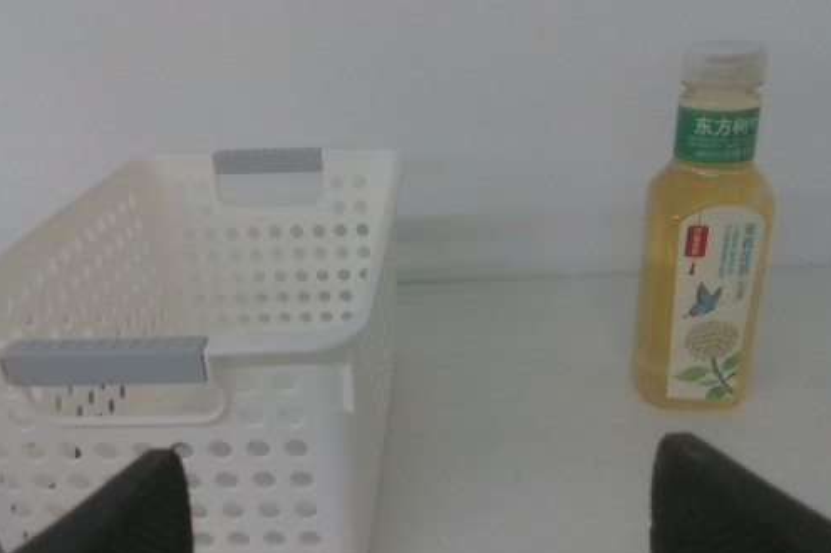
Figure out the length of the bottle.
It's about 20.6 cm long.
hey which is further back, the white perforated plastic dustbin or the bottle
My answer is the white perforated plastic dustbin.
